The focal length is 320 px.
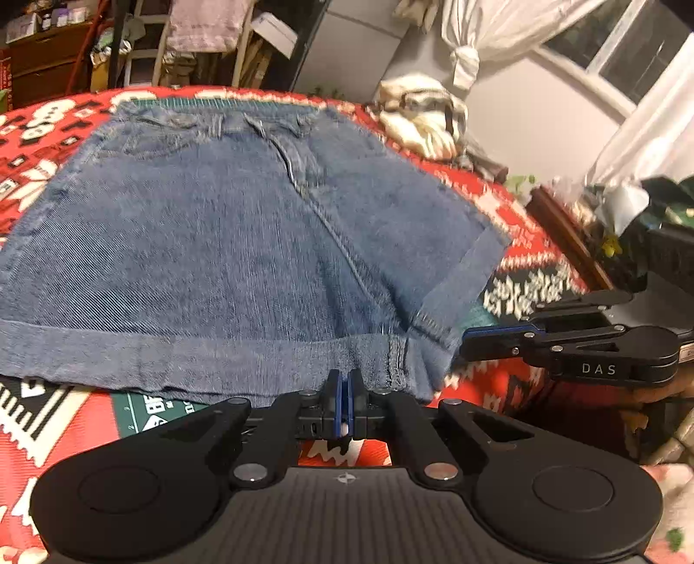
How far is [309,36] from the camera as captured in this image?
1195mm

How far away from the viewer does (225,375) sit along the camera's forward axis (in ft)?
0.511

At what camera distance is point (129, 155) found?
8.68 inches

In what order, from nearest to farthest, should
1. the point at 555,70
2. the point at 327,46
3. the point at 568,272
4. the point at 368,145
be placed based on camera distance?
the point at 368,145
the point at 568,272
the point at 555,70
the point at 327,46

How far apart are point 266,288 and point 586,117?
1.382 meters

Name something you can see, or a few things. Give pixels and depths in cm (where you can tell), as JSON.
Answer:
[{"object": "red patterned blanket", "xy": [44, 143]}, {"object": "green cutting mat", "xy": [148, 408], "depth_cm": 13.6}]

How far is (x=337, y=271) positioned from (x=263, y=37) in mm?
1594

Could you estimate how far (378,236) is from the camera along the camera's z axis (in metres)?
0.270

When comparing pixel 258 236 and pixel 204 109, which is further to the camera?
pixel 204 109

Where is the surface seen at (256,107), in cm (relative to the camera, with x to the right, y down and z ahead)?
(-13.0, -27.5, 38.6)

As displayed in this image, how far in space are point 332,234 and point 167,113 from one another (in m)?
0.254

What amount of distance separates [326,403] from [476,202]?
0.434 m

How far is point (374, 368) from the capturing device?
0.563 feet

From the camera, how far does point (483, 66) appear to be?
44.13 inches

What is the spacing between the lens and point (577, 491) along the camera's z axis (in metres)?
0.044

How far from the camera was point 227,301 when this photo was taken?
18.3 cm

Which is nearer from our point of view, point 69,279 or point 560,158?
point 69,279

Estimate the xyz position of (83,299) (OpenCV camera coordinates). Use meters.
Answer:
(-0.154, -0.002, 0.143)
